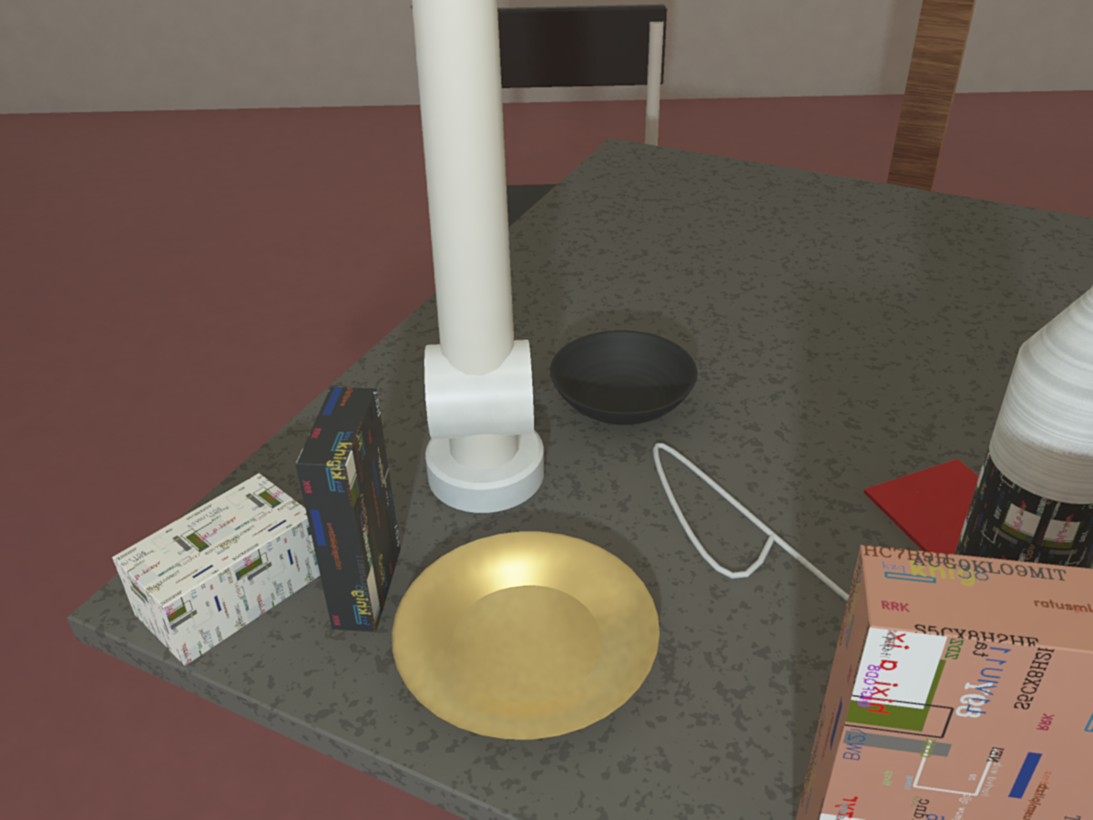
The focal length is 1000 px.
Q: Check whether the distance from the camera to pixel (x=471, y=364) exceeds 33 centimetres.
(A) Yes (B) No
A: (A)
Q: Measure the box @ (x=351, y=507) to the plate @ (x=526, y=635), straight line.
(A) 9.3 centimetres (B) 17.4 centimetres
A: (B)
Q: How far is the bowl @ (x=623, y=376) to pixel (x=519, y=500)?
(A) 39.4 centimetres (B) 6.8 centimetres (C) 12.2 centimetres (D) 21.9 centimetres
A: (D)
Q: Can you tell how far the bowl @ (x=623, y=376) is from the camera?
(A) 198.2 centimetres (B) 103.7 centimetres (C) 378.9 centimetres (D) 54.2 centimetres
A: (B)
